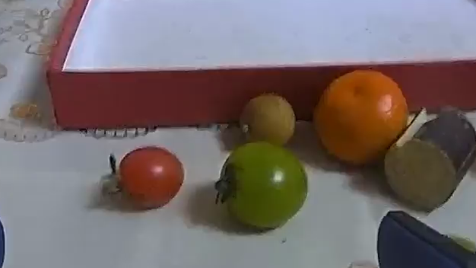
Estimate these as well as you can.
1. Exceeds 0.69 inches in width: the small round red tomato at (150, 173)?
yes
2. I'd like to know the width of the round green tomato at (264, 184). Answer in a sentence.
The width across the round green tomato at (264, 184) works out to 3.4 centimeters.
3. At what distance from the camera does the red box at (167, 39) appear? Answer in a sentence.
The estimated depth of the red box at (167, 39) from the camera is 37.4 centimeters.
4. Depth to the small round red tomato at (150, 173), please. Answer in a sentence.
The small round red tomato at (150, 173) sits 22.8 centimeters from the camera.
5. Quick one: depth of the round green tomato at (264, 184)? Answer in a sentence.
The round green tomato at (264, 184) is at a depth of 21.0 centimeters.
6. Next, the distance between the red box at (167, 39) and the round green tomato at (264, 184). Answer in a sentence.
Measured in 3D, the distance from the red box at (167, 39) to the round green tomato at (264, 184) is 18.2 centimeters.
